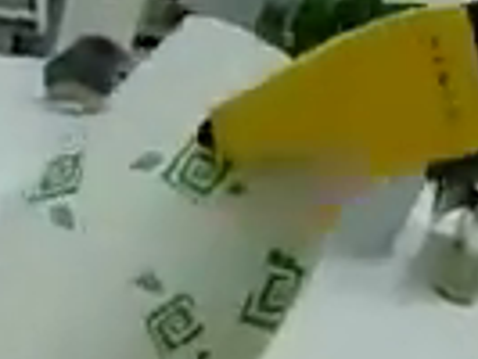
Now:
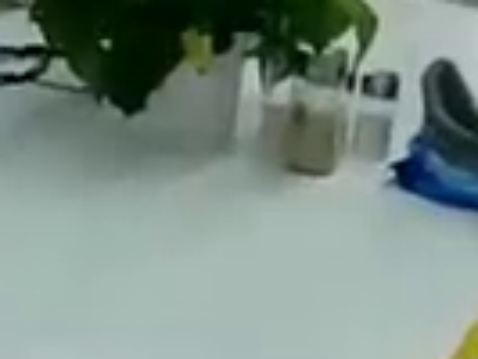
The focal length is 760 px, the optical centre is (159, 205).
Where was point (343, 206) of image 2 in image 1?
[471, 336]
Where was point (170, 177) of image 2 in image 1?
[328, 262]
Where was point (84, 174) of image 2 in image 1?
hidden
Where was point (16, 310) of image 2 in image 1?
hidden
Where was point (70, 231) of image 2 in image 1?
hidden
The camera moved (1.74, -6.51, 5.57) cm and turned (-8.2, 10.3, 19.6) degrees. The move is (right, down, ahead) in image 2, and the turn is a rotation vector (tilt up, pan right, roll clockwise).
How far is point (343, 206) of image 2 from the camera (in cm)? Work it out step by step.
In image 1: (471, 336)
Lens distortion: too large to triangulate
Depth by eye ≈ 72.0 cm
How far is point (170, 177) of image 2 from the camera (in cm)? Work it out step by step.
In image 1: (328, 262)
Lens distortion: small
Corrected for the turn = (328, 262) rotated by (8.2, -10.3, -19.6) degrees = (182, 119)
Disparity in y = 119 - 177 = -58 px
Pixels from centre = 119 - 205 = -86 px
Depth = (focal length · move down - pixels from centre · move ahead) / disparity = (760 · (-6.51) - (-86) · 5.57) / (-58) = (-4947.6 - (-479.02)) / (-58) = -4468.58 / (-58) = 77.0 cm
